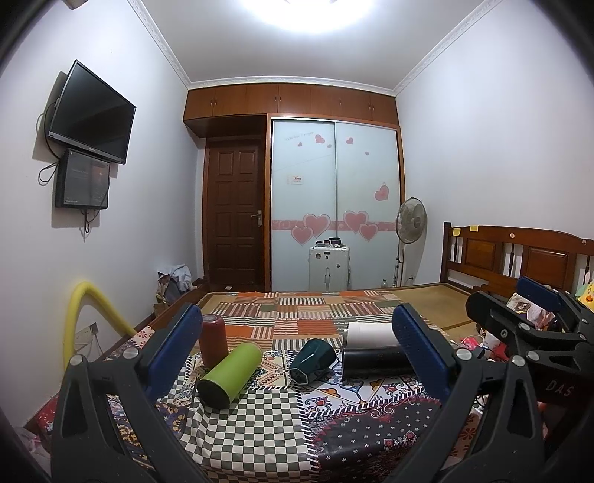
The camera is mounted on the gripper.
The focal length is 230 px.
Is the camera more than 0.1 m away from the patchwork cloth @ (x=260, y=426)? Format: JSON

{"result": true}

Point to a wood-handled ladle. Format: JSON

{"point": null}

